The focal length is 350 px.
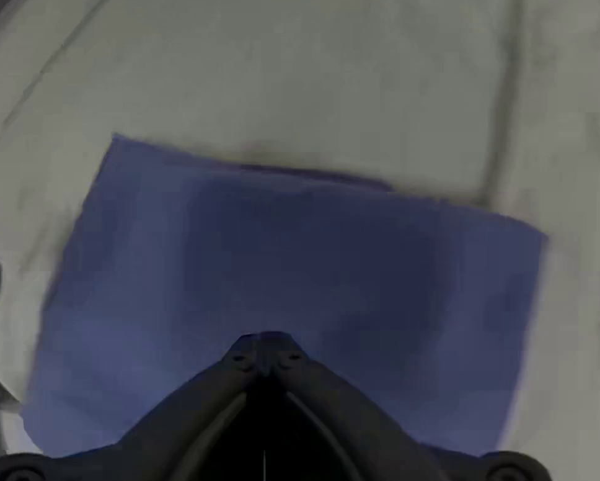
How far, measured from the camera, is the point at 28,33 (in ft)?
1.247

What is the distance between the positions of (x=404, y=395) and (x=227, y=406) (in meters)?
0.100

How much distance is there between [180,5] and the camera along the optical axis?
0.290m

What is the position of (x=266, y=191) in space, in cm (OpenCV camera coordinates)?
(-1.7, -2.5, 17.8)

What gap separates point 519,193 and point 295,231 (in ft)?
0.415

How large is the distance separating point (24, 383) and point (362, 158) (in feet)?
0.925

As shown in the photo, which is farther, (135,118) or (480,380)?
(135,118)

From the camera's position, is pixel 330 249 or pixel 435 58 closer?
pixel 330 249

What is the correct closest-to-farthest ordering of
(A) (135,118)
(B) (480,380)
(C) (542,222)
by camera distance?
(B) (480,380) < (C) (542,222) < (A) (135,118)

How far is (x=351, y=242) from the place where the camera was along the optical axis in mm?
162

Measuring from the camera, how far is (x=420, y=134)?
19.6cm

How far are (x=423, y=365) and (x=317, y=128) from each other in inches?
5.78

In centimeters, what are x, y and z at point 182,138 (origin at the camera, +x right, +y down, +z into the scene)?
(-8.2, -7.0, 22.9)

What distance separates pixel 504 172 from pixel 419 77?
0.084 m

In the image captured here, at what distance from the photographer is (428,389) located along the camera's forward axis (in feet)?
0.473

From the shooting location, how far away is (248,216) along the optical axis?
17.4cm

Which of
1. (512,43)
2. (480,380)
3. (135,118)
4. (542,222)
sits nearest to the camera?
(480,380)

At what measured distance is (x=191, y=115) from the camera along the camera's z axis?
0.235 metres

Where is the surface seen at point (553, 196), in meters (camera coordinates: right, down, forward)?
(0.146, -0.020, 0.168)

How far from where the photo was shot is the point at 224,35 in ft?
0.846

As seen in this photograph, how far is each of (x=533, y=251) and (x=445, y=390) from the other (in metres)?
0.077

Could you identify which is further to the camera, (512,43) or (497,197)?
(512,43)

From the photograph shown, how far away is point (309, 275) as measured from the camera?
16.2 cm
